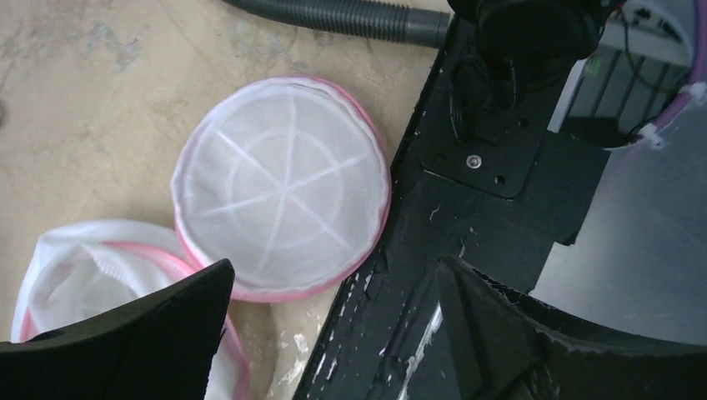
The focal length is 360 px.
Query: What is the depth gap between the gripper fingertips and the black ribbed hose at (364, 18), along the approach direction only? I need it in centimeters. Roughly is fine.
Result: 18 centimeters.
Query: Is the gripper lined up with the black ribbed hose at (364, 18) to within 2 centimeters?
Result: Nope.
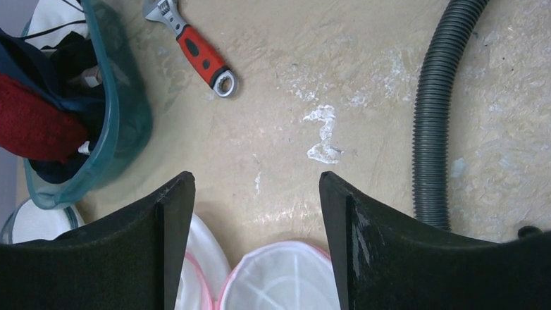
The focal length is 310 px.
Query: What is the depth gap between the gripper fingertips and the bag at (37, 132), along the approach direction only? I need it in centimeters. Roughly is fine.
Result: 17 centimeters.
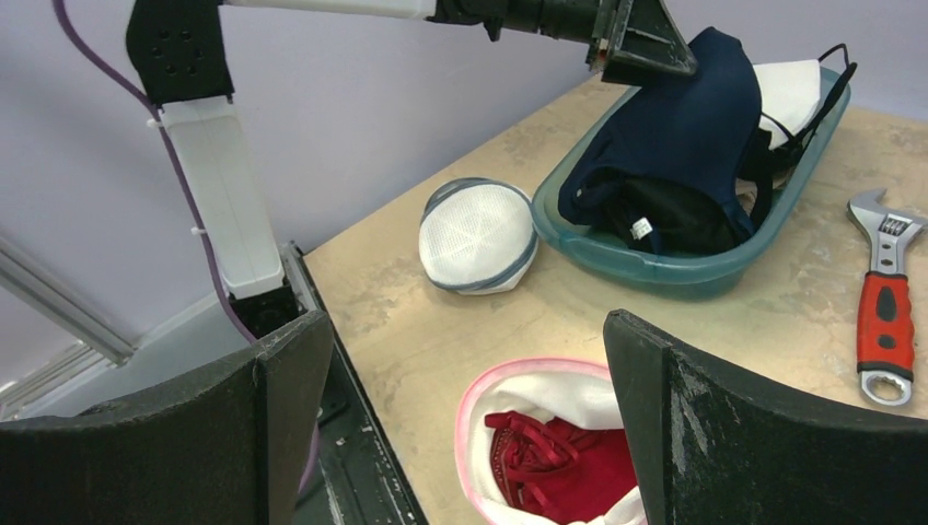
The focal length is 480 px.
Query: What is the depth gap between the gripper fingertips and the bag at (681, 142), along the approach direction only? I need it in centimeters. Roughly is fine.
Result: 30 centimeters.
